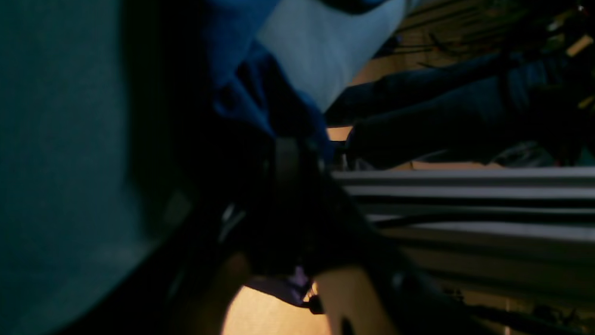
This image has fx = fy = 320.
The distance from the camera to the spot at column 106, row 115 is 96 mm.
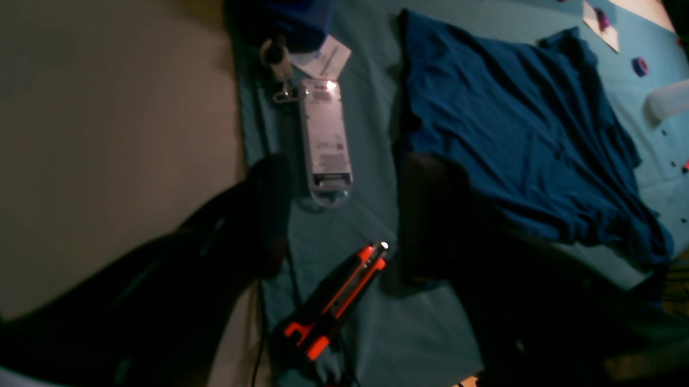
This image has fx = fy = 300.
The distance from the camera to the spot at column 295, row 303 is 304 mm.
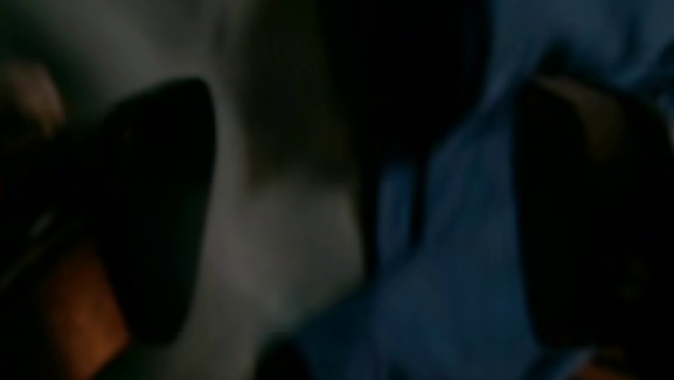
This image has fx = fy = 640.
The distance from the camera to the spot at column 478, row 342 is 183 mm.
